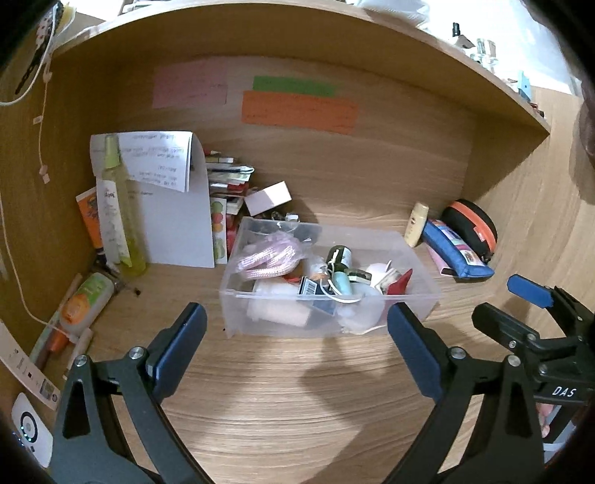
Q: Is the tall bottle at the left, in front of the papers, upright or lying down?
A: Upright
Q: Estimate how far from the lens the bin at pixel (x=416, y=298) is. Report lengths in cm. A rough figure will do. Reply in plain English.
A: 23 centimetres or so.
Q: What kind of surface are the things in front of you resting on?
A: They are resting on a light brown wood-grain surface.
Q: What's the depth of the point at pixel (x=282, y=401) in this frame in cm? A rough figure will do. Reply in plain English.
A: About 18 centimetres from the camera.
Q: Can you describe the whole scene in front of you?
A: You are looking into a wooden nook with a curved-looking shelf above and colored paper strips on the back panel. A clear plastic container of assorted small items sits in the middle, with a bottle, papers and tubes to the left and a blue pouch and a black and orange case to the right. Dark gripper fingers with blue pads reach in from the bottom and right.
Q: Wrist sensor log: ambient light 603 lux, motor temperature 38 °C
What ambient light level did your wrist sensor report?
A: 603 lux
